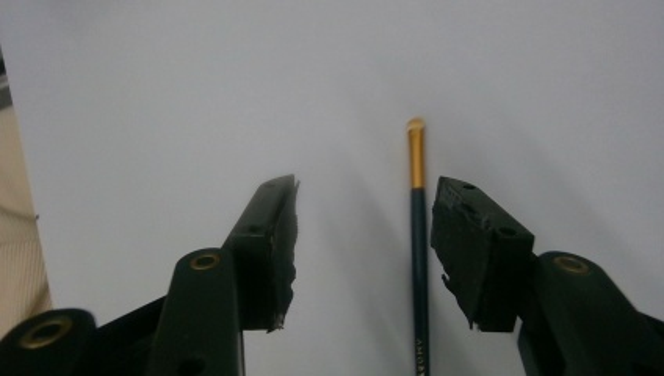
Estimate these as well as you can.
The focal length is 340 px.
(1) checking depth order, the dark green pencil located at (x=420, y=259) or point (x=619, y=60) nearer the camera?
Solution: dark green pencil located at (x=420, y=259)
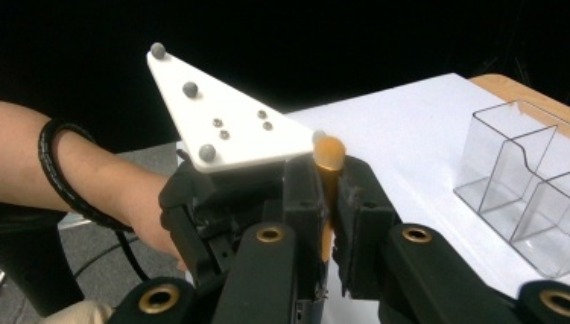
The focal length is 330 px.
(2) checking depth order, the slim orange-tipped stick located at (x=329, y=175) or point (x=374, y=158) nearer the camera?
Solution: slim orange-tipped stick located at (x=329, y=175)
